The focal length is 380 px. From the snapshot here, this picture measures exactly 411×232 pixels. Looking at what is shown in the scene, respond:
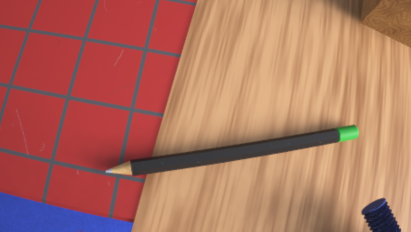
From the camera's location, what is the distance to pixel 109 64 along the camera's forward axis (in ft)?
0.695

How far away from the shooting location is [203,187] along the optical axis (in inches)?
7.86

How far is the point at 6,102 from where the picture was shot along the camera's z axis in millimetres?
197

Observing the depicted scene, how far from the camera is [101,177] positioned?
0.194 m

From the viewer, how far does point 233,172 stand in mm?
204

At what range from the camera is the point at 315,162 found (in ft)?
0.694

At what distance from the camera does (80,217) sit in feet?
2.837

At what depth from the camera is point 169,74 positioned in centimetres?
21.5

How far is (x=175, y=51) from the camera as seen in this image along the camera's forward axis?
219 mm
